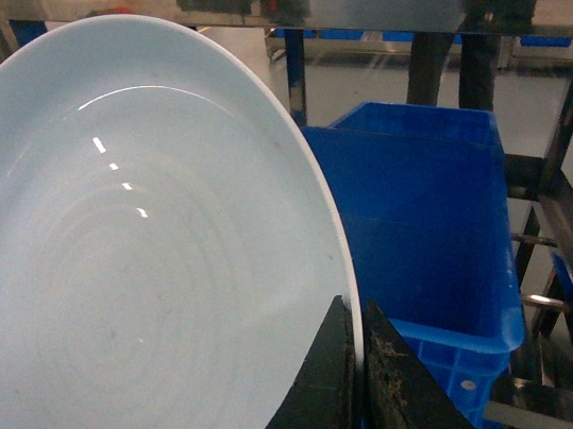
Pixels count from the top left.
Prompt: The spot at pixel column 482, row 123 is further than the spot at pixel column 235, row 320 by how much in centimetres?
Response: 92

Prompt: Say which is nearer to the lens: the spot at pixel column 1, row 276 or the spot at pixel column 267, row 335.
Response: spot at pixel column 267, row 335

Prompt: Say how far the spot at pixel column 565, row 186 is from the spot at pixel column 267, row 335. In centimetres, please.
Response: 104

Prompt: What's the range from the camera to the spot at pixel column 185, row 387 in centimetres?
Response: 12

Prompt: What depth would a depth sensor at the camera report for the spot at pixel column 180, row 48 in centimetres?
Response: 11

